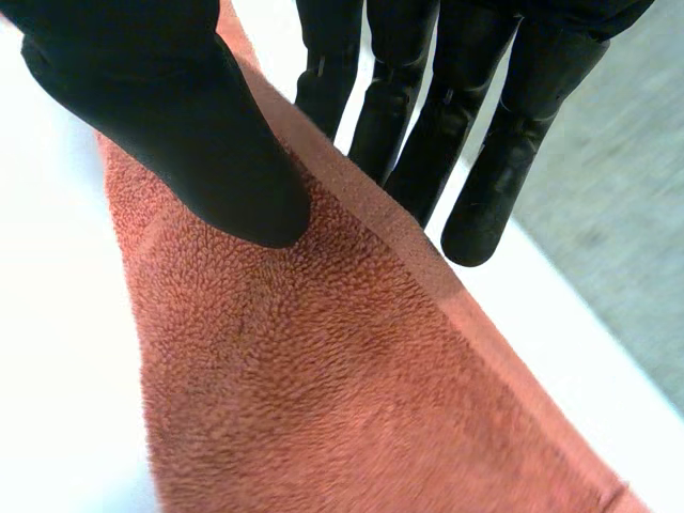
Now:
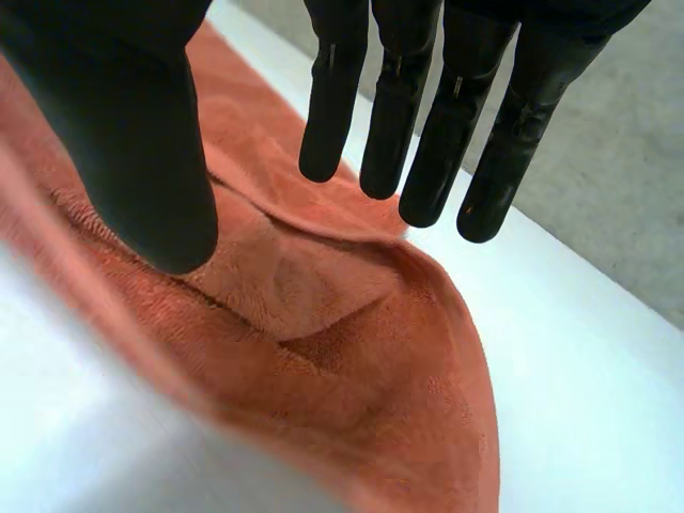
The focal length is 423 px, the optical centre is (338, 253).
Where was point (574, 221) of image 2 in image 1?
[626, 318]
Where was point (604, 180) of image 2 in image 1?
[664, 289]
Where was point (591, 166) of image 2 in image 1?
[655, 273]
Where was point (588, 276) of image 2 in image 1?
[624, 374]
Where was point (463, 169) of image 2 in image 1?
[531, 242]
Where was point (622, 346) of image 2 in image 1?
[631, 455]
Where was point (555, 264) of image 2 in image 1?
[592, 358]
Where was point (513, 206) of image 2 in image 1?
[571, 288]
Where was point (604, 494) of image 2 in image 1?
out of view
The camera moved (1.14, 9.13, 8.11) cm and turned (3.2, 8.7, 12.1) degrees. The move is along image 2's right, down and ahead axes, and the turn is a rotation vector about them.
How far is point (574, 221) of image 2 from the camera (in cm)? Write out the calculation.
In image 1: (626, 318)
Lens distortion: small
Without the rotation = (626, 318) rotated by (-3.2, -8.7, -12.1) degrees = (551, 285)
Disparity in y = 285 - 221 = 64 px
Pixels from centre = 285 - 253 = 32 px
Depth = (focal length * move down - pixels from centre * move ahead) / disparity = (423 * 9.13 - 32 * 8.11) / 64 = (3861.99 - 259.52) / 64 = 3602.47 / 64 = 56.3 cm
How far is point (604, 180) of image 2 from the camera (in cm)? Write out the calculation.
In image 1: (664, 289)
Lens distortion: small
Without the rotation = (664, 289) rotated by (-3.2, -8.7, -12.1) degrees = (575, 252)
Disparity in y = 252 - 180 = 72 px
Pixels from centre = 252 - 253 = -1 px
Depth = (focal length * move down - pixels from centre * move ahead) / disparity = (423 * 9.13 - (-1) * 8.11) / 72 = (3861.99 - (-8.11)) / 72 = 3870.1 / 72 = 53.8 cm
